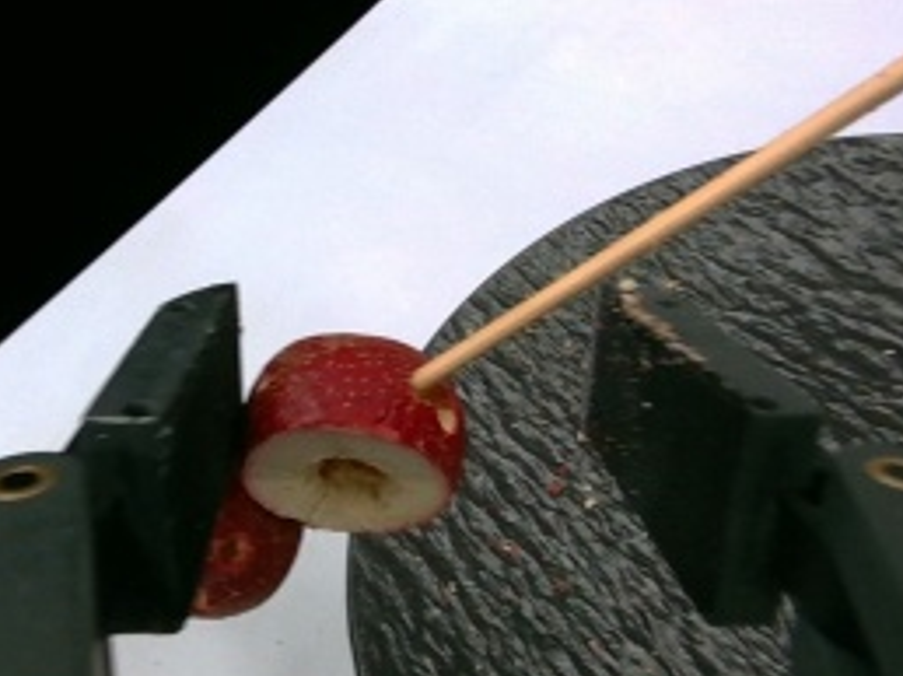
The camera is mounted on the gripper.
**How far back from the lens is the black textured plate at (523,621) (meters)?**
Maybe 0.176 meters.

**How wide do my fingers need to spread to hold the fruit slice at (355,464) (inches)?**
Approximately 1.0 inches.

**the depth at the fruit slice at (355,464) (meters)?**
Looks like 0.097 meters.

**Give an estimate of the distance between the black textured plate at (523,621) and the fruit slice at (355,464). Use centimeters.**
approx 10.2 centimeters

